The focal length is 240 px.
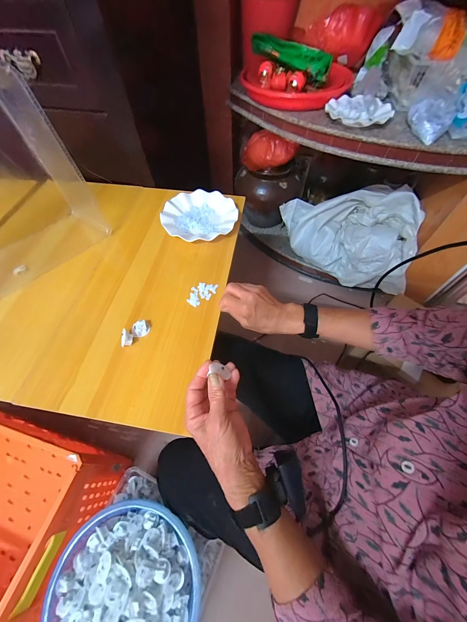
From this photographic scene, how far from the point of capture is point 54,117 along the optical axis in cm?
59.2

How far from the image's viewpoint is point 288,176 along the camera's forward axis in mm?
1038

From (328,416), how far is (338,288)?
31.38 inches

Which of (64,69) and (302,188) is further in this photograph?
(302,188)

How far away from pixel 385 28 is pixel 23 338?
1284 millimetres

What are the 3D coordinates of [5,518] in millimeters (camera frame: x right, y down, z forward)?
(-650, 593, 699)

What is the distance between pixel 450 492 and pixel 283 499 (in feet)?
0.576

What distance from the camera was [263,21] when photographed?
0.816m

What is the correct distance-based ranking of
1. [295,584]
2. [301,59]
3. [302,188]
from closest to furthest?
[295,584] → [301,59] → [302,188]

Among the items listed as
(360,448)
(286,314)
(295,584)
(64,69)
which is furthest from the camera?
(64,69)

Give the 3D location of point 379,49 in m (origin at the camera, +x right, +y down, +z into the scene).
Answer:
(0.467, -0.837, 0.781)

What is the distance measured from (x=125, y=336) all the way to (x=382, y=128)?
88.7 cm

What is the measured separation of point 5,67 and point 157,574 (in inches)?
34.95

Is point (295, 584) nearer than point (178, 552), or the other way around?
point (295, 584)

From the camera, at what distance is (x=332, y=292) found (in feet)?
3.656

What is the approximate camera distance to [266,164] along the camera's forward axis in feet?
3.267

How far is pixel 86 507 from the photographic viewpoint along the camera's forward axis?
570 millimetres

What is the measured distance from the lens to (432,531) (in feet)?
0.789

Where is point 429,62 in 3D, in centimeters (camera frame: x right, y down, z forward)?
(51.5, -65.4, 64.2)

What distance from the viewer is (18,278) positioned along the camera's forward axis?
536 mm

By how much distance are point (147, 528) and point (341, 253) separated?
102.4cm

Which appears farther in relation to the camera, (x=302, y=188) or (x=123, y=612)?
(x=302, y=188)

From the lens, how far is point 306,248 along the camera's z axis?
3.393 ft
